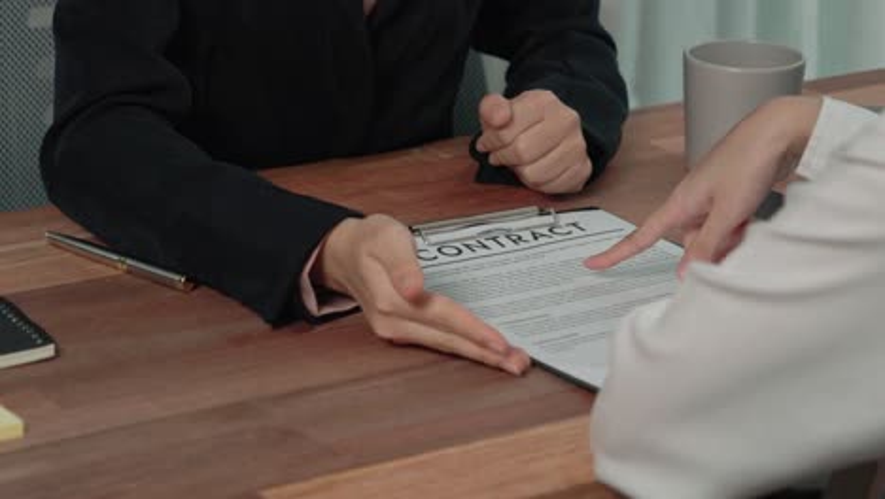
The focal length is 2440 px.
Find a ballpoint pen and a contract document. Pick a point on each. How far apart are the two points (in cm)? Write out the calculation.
Ballpoint pen: at (120, 261), depth ≈ 204.5 cm
Contract document: at (545, 280), depth ≈ 198.3 cm
Offset across the image ≈ 35.4 cm
Depth offset = 204.5 − 198.3 = 6.2 cm
Distance = √(offset across the image² + depth offset²) = √(35.4² + 6.2²) = 35.9 cm
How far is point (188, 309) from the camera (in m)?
1.961
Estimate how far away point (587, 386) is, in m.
1.806
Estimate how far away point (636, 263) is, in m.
2.027
